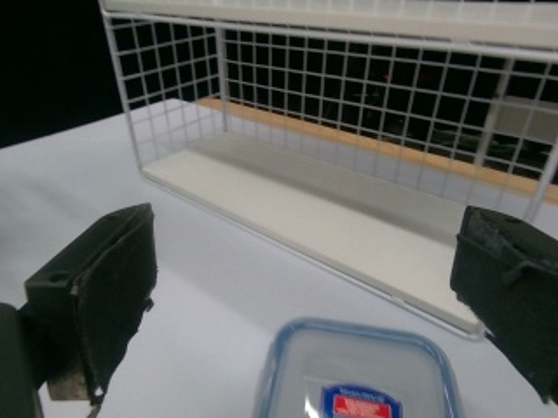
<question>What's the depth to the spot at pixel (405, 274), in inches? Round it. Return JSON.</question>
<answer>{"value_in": 12}</answer>
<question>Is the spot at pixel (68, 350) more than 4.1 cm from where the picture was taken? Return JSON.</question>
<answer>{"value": true}</answer>
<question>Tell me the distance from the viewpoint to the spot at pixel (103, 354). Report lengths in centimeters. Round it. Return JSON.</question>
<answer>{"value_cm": 7}</answer>
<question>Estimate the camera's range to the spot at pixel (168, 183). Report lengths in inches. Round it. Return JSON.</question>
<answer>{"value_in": 17}</answer>
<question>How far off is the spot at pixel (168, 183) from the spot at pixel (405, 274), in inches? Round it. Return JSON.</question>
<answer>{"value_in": 11}</answer>
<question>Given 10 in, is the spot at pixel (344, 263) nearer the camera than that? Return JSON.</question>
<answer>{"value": false}</answer>
